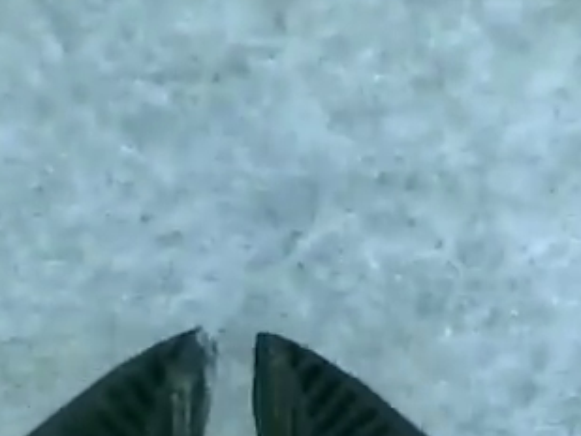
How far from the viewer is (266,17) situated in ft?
0.385

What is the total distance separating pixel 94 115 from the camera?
0.124 m

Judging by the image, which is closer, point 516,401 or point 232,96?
point 232,96

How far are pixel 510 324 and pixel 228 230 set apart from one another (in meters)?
0.048

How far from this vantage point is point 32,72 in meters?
0.121

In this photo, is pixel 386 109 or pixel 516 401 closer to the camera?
pixel 386 109

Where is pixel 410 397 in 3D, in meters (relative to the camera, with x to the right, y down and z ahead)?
(0.020, 0.030, 0.143)

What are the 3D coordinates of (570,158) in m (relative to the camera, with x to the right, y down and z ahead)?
(0.041, -0.009, 0.125)

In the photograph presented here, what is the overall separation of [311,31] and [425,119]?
0.021 meters

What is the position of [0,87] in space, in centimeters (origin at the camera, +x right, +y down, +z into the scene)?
(-4.2, -1.9, 12.2)

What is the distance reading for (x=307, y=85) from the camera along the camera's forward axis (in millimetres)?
121

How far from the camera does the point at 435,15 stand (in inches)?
4.60

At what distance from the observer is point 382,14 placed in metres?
0.117

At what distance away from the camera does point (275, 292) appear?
0.135 m

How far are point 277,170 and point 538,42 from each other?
0.136ft

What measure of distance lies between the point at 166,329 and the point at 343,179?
0.039 metres

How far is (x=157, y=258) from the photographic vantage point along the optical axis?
133mm

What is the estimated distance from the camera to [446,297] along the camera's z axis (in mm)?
135

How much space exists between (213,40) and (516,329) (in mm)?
66

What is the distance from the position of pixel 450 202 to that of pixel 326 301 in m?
0.025
